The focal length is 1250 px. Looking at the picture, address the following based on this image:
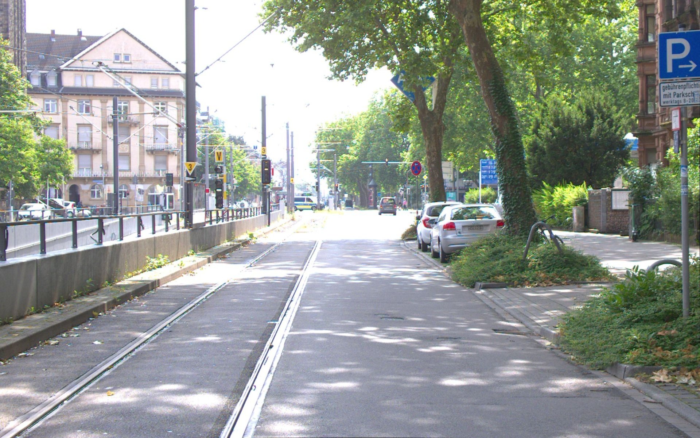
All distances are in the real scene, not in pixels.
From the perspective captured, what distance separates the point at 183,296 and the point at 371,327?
18.5 ft

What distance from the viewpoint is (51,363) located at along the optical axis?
1175 cm

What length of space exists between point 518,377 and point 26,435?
4679 millimetres

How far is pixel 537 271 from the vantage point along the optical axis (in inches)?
858

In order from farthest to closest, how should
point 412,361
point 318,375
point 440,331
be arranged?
1. point 440,331
2. point 412,361
3. point 318,375

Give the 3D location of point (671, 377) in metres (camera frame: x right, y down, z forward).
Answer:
(2.70, 1.35, 10.40)

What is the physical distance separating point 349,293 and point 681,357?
33.8 feet

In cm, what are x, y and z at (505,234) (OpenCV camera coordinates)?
(340, 44, 2700)

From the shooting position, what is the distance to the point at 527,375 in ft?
36.6

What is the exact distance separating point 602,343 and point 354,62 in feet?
128

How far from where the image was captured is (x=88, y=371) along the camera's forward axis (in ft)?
36.6

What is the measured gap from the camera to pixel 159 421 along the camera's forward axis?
862 cm

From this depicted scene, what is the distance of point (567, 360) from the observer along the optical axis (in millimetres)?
12519

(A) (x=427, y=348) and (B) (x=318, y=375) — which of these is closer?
(B) (x=318, y=375)

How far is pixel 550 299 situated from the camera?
19065 millimetres

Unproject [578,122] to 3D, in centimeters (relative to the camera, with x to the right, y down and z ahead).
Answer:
(1093, -432, 5925)

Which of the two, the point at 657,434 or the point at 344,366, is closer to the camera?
the point at 657,434

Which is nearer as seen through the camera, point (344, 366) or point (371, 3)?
point (344, 366)

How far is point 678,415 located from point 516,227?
70.6 ft

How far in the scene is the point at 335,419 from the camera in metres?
8.82

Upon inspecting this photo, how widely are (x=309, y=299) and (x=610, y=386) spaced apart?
9305 millimetres

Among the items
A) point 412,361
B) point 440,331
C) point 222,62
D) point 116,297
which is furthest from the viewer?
point 222,62

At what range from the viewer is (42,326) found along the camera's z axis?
46.1 feet
